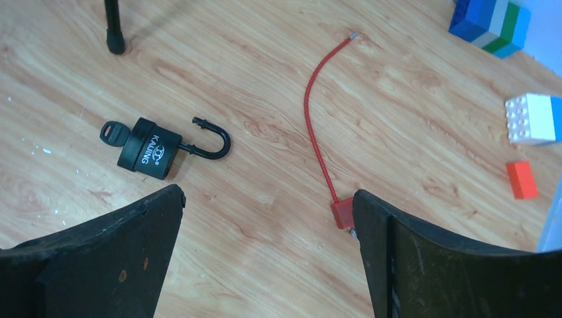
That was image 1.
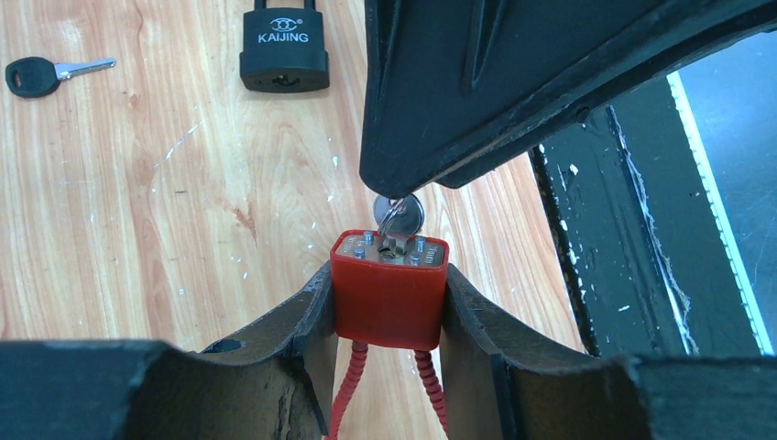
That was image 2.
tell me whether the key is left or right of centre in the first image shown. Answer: left
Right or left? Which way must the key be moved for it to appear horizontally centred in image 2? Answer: right
